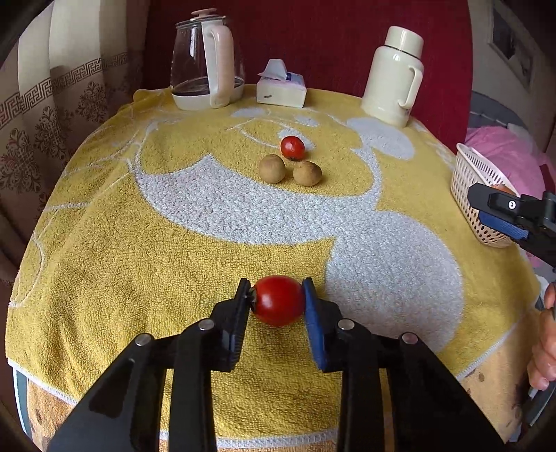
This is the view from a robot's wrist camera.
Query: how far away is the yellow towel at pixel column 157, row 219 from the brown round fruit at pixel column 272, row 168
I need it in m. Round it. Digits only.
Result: 0.11
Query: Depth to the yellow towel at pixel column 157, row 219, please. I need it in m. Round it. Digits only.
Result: 0.17
